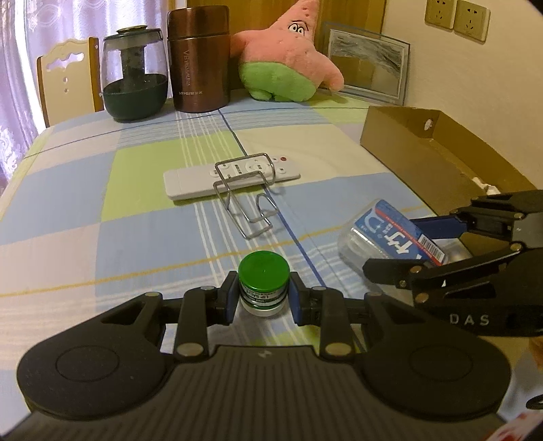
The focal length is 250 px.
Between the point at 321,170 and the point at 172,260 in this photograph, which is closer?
the point at 172,260

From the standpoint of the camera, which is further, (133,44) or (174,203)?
(133,44)

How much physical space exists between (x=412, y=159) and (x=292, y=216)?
0.170 meters

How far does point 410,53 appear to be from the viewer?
0.452m

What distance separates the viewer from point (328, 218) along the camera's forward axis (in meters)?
0.239

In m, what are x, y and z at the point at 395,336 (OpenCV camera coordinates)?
(0.038, 0.035, 0.061)

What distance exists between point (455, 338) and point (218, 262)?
0.560 feet

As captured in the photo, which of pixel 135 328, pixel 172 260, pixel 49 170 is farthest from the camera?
pixel 49 170

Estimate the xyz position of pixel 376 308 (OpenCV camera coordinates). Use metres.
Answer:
(0.041, 0.034, 0.082)

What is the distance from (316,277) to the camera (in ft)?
0.630

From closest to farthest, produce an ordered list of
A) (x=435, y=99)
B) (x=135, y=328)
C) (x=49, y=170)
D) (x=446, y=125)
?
1. (x=135, y=328)
2. (x=49, y=170)
3. (x=446, y=125)
4. (x=435, y=99)

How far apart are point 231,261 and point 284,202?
86 millimetres

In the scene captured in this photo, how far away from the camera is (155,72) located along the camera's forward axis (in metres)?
0.362

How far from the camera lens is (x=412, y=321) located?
7.2cm

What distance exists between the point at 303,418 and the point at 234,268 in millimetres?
158

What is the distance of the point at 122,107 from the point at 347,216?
1.255 ft

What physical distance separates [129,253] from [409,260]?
0.691ft

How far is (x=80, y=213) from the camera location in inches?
8.55

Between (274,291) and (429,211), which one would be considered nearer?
(274,291)

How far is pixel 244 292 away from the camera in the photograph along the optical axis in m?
0.138

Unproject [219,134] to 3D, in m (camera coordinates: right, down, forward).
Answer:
(-0.066, -0.117, 0.349)

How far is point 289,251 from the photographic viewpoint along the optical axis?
0.210 meters

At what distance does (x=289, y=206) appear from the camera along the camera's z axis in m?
0.248
